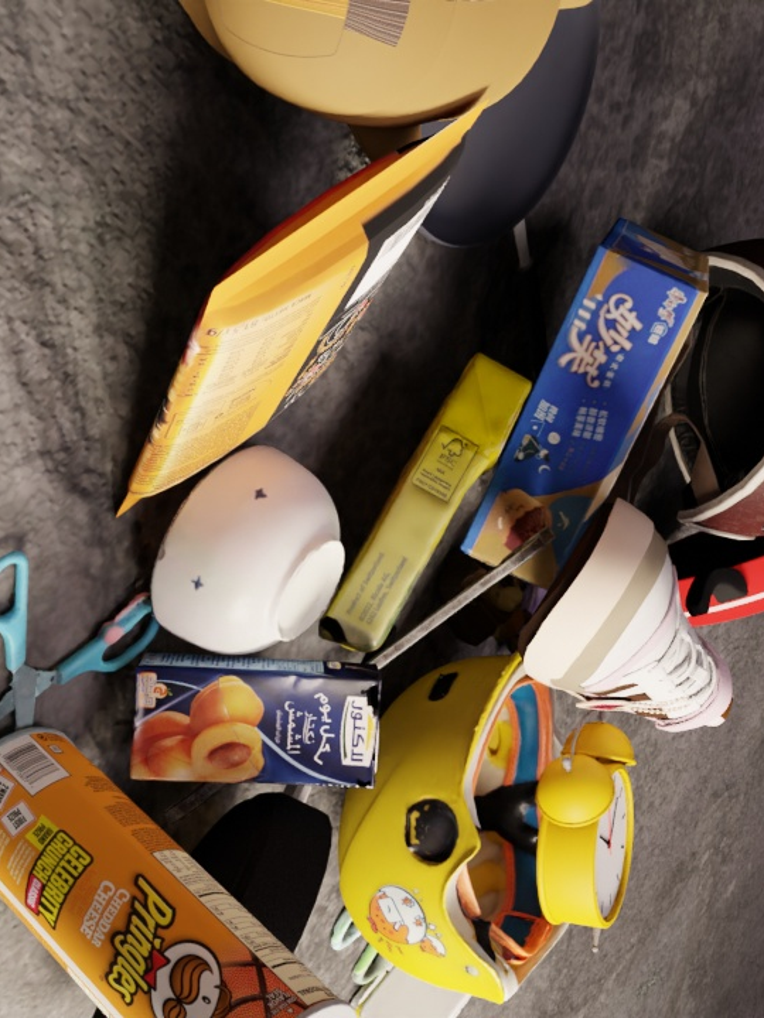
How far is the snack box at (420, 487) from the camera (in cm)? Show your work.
Edges: (507, 366), (343, 647)
Physical span ≈ 19.2 cm
Span in the image = √((507 - 343)² + (647 - 366)²) = 325 px
Focal length ≈ 1300 px
Distance from the camera = focal length × physical span / span in the image = 1300 × 19.2 / 325 = 76.8 cm
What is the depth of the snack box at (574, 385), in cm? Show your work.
Edges: (673, 241), (518, 575)
Physical span ≈ 23.1 cm
Span in the image = √((673 - 518)² + (575 - 241)²) = 368 px
Distance from the camera = focal length × physical span / span in the image = 1300 × 23.1 / 368 = 81.6 cm
